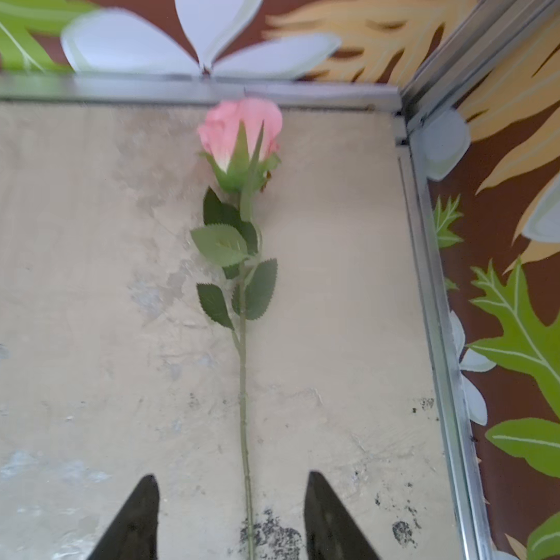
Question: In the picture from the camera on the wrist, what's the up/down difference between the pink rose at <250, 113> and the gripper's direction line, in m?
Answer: up: 0.086

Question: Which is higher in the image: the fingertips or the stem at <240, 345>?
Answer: The stem at <240, 345>

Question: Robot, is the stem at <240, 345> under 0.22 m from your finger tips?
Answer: Yes

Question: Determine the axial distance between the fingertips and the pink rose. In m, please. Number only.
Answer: 0.202

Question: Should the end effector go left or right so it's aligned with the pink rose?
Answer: right

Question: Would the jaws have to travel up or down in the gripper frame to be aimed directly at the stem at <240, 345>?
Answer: down

